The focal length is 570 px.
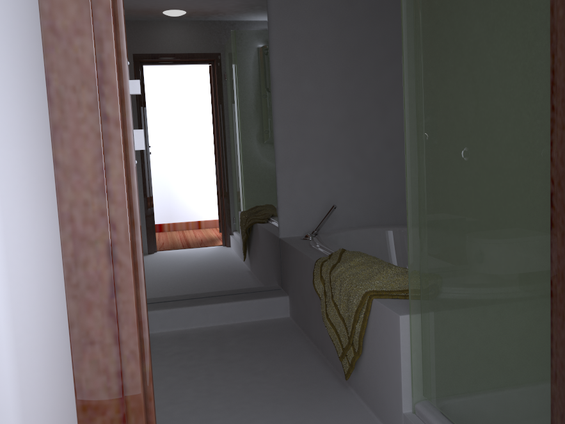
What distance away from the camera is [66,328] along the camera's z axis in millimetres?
741

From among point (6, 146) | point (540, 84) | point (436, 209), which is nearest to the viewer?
point (6, 146)

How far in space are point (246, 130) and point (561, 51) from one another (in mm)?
2543

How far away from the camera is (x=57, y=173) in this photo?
671 millimetres

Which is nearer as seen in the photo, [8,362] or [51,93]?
[51,93]

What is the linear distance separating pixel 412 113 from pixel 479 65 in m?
0.37

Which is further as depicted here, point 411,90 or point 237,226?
point 237,226

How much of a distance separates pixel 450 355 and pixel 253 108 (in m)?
2.15

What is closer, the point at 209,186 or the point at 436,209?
the point at 436,209

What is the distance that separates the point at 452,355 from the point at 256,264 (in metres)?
1.98

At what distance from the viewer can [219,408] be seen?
2.24 metres

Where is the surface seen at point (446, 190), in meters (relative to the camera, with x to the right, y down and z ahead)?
(0.46, -0.06, 1.58)

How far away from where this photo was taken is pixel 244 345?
2.94 m

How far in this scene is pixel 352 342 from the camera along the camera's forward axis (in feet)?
7.29

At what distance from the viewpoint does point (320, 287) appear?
2515 mm

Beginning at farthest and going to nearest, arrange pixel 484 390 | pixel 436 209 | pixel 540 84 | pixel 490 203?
pixel 436 209 → pixel 484 390 → pixel 490 203 → pixel 540 84

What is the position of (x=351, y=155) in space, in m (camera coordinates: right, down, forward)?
(0.44, -0.36, 3.58)

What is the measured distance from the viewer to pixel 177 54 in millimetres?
3269

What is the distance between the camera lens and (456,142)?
1511 millimetres

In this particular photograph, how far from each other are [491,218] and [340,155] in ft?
7.30

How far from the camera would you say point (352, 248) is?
345 cm

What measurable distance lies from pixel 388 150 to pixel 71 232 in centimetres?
312

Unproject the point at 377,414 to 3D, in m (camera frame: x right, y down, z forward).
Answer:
(0.35, 0.74, 2.07)
